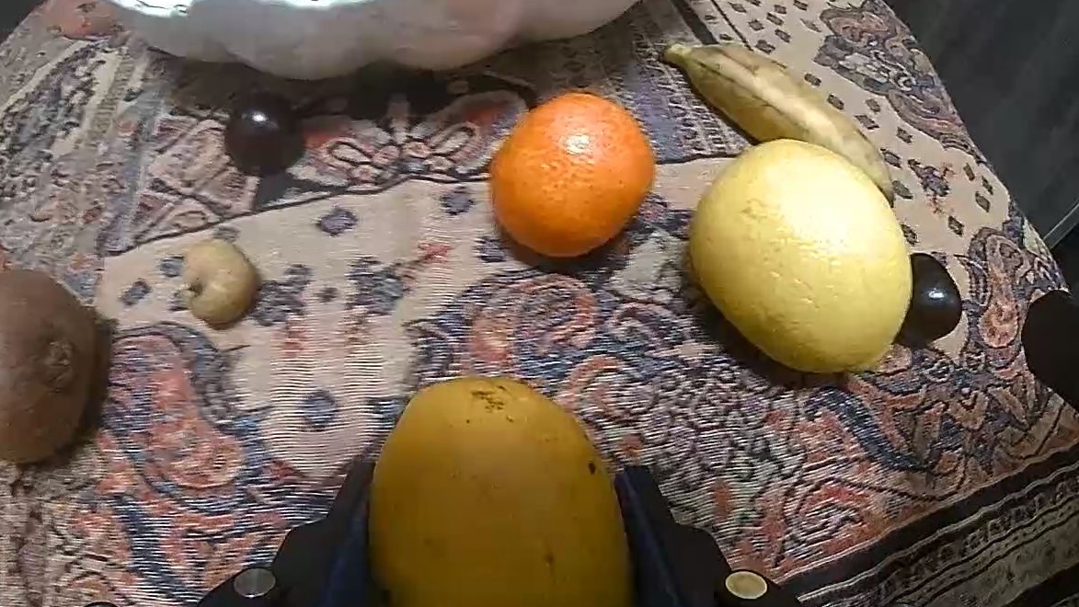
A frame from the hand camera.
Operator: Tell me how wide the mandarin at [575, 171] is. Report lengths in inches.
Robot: 1.4 in
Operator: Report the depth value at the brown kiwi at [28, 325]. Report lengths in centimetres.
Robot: 10.6 cm
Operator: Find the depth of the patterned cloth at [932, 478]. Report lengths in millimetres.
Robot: 127 mm
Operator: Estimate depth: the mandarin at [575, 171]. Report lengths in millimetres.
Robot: 129 mm
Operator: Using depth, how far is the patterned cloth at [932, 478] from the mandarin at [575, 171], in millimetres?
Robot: 137 mm
